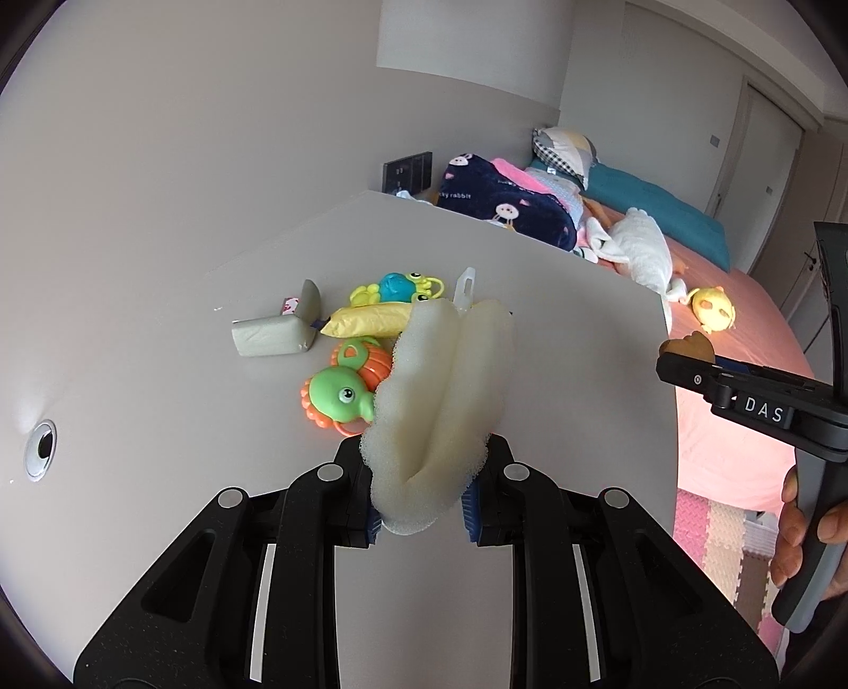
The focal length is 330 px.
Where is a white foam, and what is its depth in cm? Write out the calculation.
Pixel: (440, 403)
Opposite edges: (377, 392), (489, 433)
Span in pixels = √((489 − 377)² + (433 − 392)²) = 119 px
Physical span ≈ 3.3 cm
Distance from the camera = focal length × physical span ÷ span in pixels = 330 × 3.3 ÷ 119 = 9.2 cm
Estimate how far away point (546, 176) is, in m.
1.420
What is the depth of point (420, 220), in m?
0.432
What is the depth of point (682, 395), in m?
0.699
